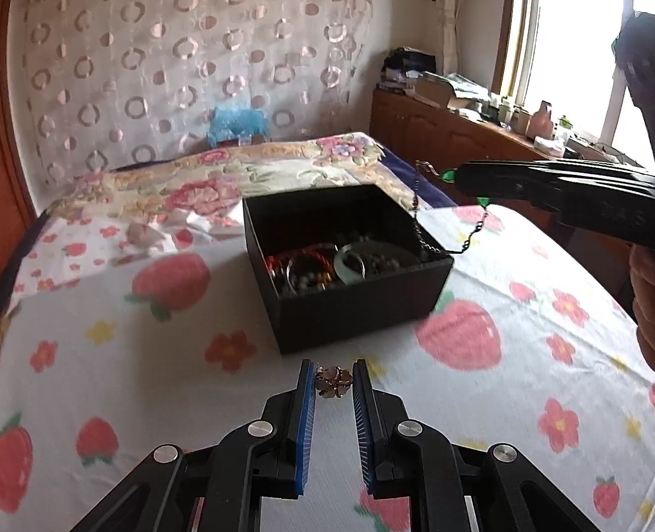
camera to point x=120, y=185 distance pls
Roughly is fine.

Roughly 99 centimetres.

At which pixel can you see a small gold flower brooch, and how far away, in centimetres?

x=334, y=382, 12 centimetres

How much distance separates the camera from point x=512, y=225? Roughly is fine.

Roughly 38 centimetres.

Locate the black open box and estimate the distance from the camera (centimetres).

x=361, y=303, 19 centimetres

